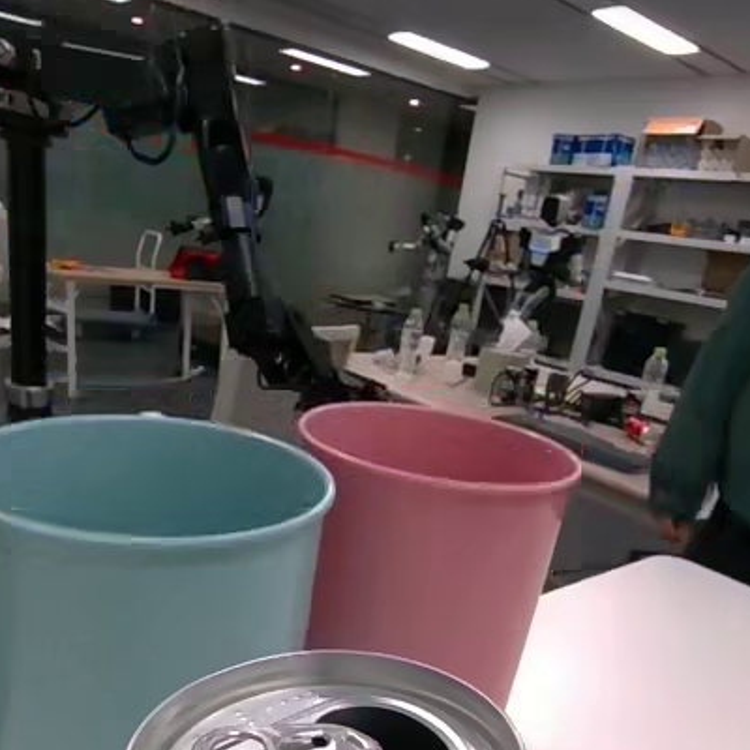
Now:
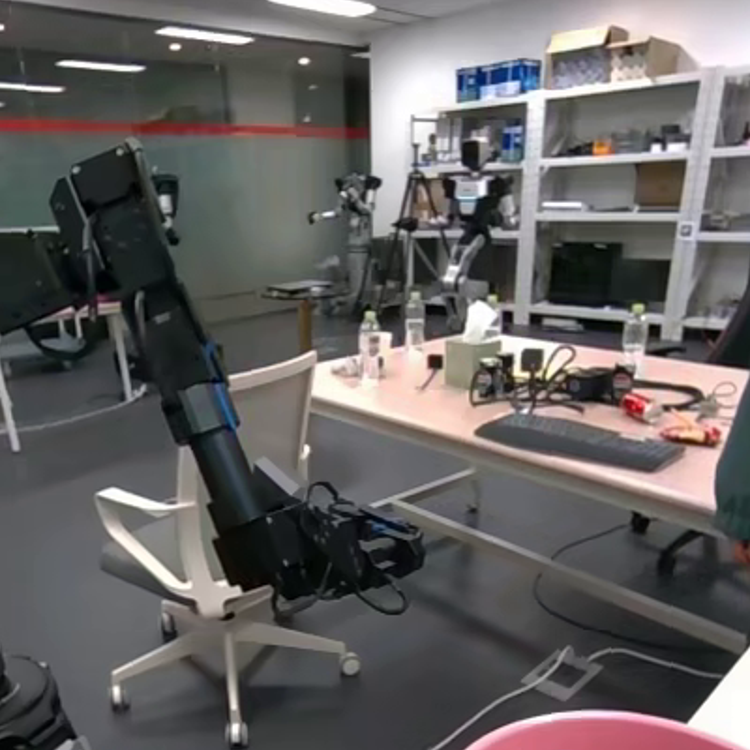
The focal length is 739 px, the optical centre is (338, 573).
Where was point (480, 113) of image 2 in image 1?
[569, 177]
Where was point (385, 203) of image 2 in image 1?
[464, 246]
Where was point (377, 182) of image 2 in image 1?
[460, 225]
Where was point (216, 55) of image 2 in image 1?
[332, 82]
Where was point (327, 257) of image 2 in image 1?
[400, 287]
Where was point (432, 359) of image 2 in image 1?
[467, 367]
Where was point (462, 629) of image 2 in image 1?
hidden
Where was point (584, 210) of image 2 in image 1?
[651, 286]
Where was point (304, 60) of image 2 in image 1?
[414, 102]
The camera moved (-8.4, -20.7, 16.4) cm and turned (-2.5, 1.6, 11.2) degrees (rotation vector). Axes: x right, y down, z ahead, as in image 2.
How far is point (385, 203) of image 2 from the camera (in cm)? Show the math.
Match in image 1: (464, 246)
Lens distortion: small
Without the rotation = (464, 246) rotated by (2.5, -1.6, -11.2) degrees = (375, 191)
Parallax in y = 191 - 203 = -12 px
Pixels from centre = 191 - 573 = -382 px
Depth = (focal length * move down - pixels from centre * move ahead) / parallax = (739 * (-20.7) - (-382) * 16.4) / (-12) = (-15297.3 - (-6264.8)) / (-12) = -9032.5 / (-12) = 752.7 cm
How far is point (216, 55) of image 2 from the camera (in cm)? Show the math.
Match in image 1: (332, 82)
Lens distortion: small
Without the rotation = (332, 82) rotated by (2.5, -1.6, -11.2) degrees = (209, 46)
Parallax in y = 46 - 55 = -9 px, too small to triangulate
Depth ~ 668.2 cm
